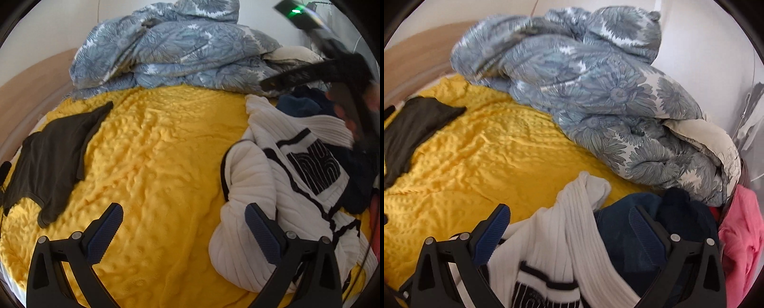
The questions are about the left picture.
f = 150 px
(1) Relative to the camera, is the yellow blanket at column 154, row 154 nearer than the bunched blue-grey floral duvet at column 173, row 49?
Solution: yep
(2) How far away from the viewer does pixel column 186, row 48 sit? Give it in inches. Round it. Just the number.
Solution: 12
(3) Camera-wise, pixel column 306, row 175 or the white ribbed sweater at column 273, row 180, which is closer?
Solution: white ribbed sweater at column 273, row 180
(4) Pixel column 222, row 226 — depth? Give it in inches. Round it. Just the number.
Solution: 5
